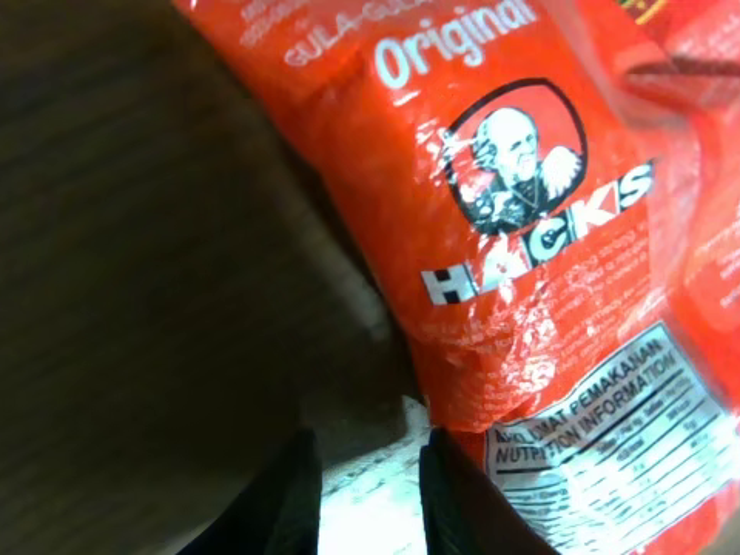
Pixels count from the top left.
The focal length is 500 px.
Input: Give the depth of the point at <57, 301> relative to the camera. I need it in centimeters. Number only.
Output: 7.9
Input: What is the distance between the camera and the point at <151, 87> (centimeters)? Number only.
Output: 8.1
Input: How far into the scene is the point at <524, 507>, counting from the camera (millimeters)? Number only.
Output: 81
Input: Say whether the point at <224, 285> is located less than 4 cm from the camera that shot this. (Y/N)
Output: N
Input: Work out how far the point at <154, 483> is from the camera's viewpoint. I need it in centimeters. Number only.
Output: 8.8
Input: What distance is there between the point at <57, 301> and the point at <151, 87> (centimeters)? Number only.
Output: 3.8
